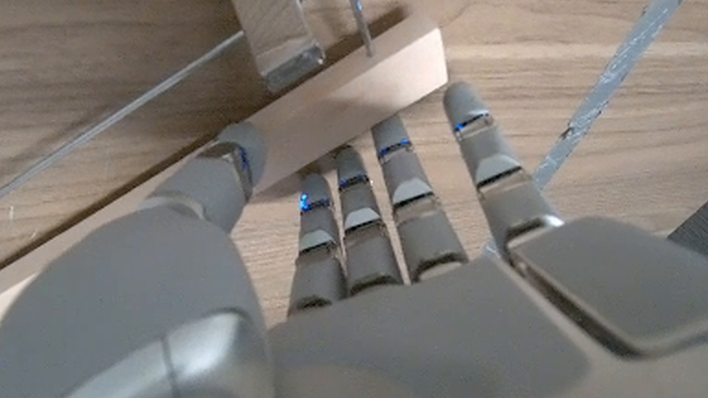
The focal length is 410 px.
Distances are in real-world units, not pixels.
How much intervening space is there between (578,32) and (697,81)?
115 mm

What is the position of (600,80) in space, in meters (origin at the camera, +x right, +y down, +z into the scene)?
(0.126, -0.057, 0.235)

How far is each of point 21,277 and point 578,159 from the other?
31.4 cm

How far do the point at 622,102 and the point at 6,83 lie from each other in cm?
29.9

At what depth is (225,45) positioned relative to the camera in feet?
0.462

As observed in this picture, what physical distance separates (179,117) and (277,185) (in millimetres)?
58

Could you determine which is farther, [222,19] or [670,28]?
[670,28]

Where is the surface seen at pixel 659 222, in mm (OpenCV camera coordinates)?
(263, 18, 405)

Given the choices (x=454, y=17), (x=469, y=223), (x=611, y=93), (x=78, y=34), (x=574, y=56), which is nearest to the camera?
(x=78, y=34)

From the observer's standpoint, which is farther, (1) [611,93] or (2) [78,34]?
(1) [611,93]

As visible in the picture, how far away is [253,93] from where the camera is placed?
15.8 cm

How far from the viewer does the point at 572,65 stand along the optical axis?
0.721ft

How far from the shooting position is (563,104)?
0.239m

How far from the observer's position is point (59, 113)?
5.29 inches

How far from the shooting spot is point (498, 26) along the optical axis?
0.610 feet

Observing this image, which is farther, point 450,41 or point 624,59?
point 624,59

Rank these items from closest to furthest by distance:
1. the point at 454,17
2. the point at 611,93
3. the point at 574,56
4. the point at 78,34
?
the point at 78,34 < the point at 454,17 < the point at 574,56 < the point at 611,93

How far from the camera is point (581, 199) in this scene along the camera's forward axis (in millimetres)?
323

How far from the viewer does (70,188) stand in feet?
0.513

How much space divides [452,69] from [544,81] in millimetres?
58

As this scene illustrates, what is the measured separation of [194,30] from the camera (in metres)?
0.135

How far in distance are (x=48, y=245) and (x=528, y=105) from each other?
242 millimetres

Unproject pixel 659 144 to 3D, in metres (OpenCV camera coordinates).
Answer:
(0.199, -0.034, 0.306)
